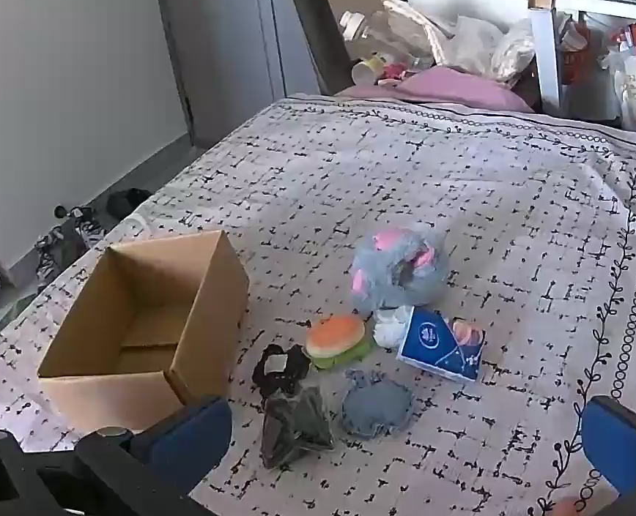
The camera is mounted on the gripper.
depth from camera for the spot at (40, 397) Its depth is about 54.7 cm.
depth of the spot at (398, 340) It's about 48.7 cm away.
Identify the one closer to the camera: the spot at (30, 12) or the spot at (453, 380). Going with the spot at (453, 380).
